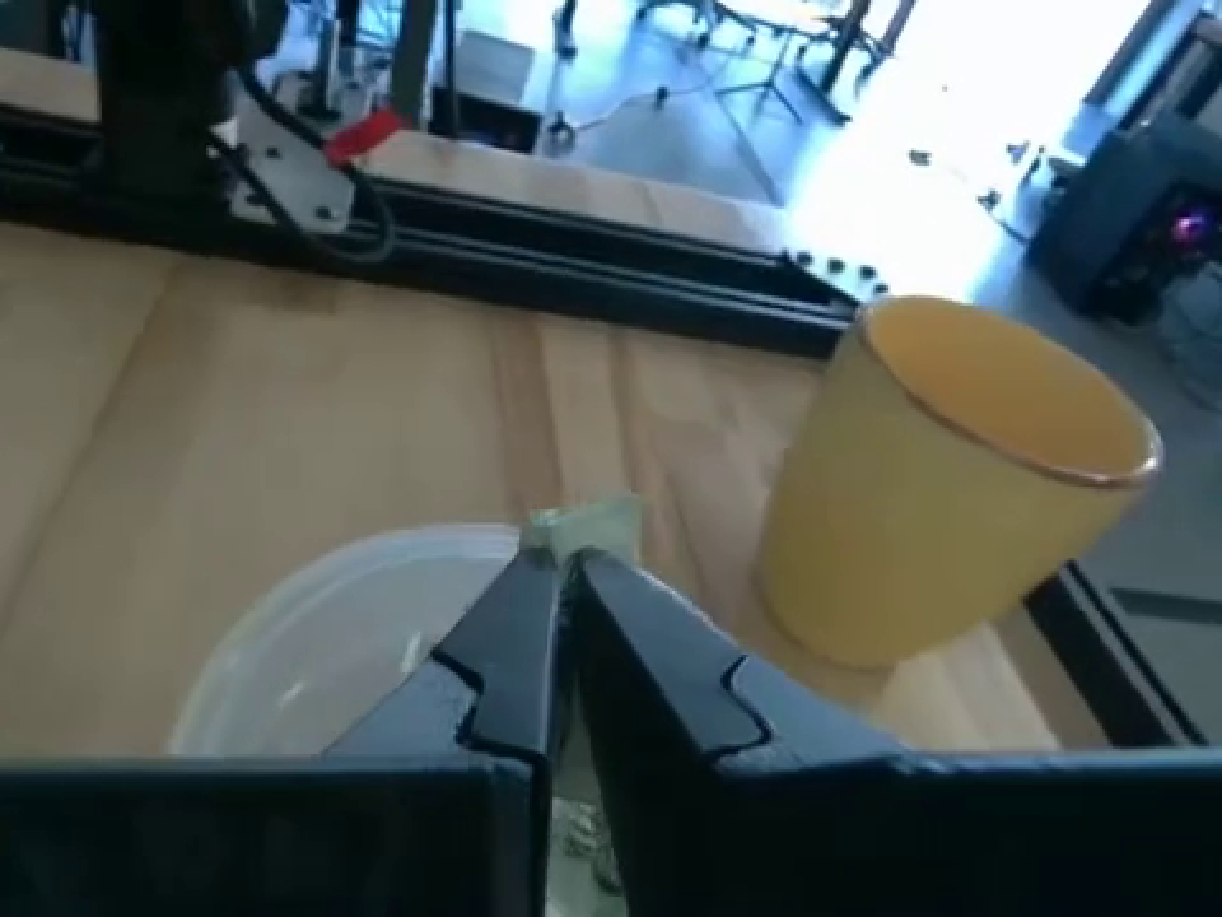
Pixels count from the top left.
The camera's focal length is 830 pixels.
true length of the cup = 12.0 cm
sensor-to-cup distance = 20.4 cm
